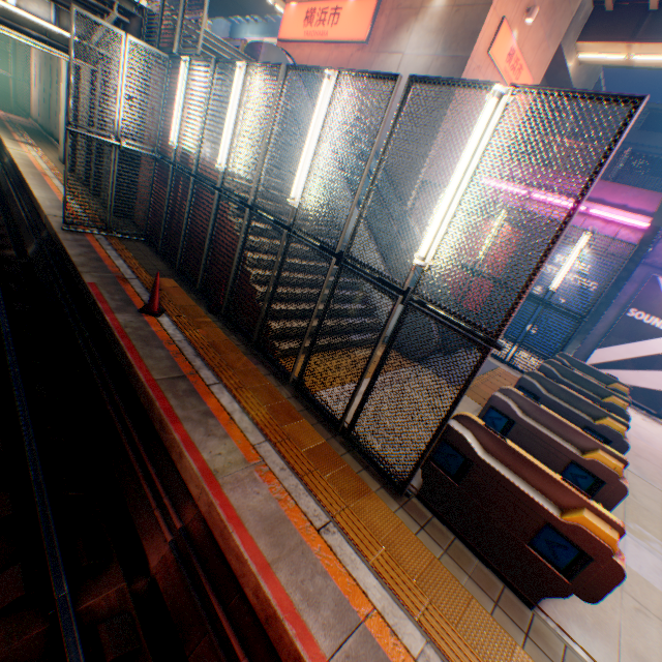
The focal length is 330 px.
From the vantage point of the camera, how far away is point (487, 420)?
590cm

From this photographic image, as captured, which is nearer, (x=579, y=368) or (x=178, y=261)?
(x=178, y=261)

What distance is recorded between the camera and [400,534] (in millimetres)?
4059

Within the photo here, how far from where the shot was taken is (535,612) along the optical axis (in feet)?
12.3

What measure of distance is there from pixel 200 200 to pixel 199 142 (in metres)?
1.30

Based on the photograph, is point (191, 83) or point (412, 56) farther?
point (412, 56)

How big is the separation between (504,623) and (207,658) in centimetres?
309

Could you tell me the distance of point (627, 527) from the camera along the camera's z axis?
18.9ft

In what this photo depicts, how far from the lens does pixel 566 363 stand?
9.98 m

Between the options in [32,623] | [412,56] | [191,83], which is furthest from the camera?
[412,56]

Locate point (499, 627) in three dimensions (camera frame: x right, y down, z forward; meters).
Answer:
(1.76, 3.10, 3.46)

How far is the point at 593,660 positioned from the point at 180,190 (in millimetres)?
11486

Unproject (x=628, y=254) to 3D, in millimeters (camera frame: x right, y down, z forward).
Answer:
(8444, -2159, 9398)

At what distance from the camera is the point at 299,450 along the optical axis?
4691 millimetres

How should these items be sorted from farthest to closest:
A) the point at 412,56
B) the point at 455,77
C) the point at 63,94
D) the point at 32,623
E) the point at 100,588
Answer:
the point at 63,94, the point at 412,56, the point at 455,77, the point at 100,588, the point at 32,623

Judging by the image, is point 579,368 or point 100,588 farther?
point 579,368

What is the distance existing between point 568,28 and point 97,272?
22564mm

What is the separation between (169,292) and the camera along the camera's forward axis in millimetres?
7711

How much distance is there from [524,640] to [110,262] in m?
10.0

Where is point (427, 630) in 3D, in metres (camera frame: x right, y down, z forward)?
(0.93, 2.89, 3.19)

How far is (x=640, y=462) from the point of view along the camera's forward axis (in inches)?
330

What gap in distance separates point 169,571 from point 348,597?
2138 mm

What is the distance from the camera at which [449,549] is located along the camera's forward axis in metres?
4.11
